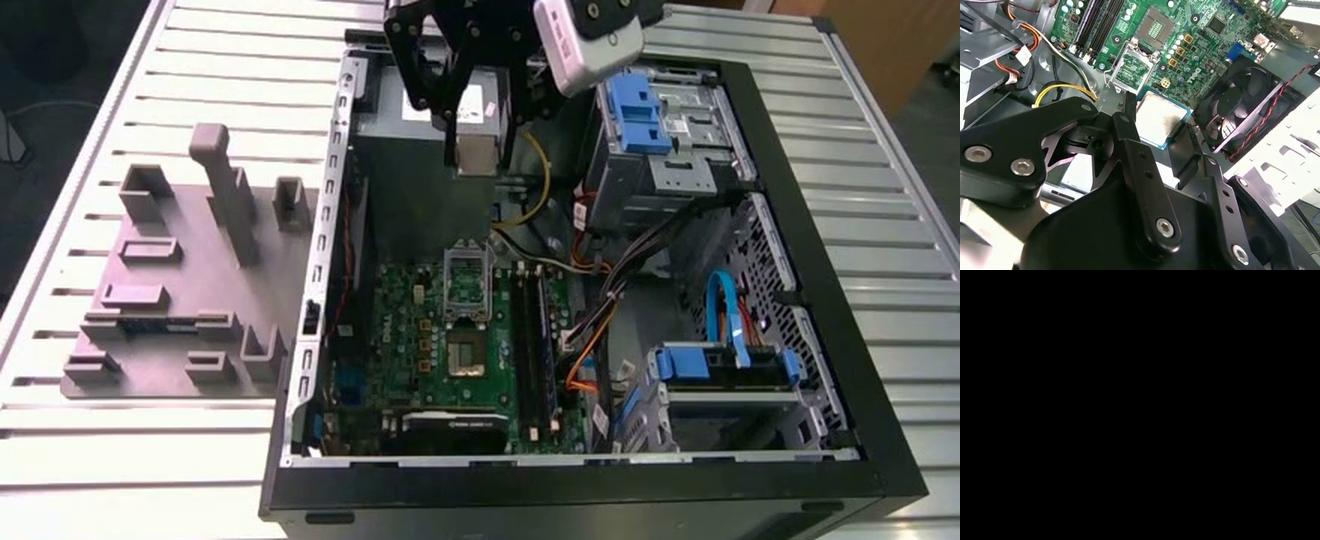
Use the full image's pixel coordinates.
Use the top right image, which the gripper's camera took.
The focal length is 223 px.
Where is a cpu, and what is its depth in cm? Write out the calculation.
Position in the image: (1162, 117)
Edge pixels: (1145, 140), (1166, 99)
Span in the image = √((1166 − 1145)² + (140 − 99)²) = 46 px
Actual span ≈ 3.2 cm
Distance = focal length × actual span ÷ span in the image = 223 × 3.2 ÷ 46 = 15.5 cm
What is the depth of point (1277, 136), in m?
0.200
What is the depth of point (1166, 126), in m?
0.154
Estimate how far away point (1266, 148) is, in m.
0.207
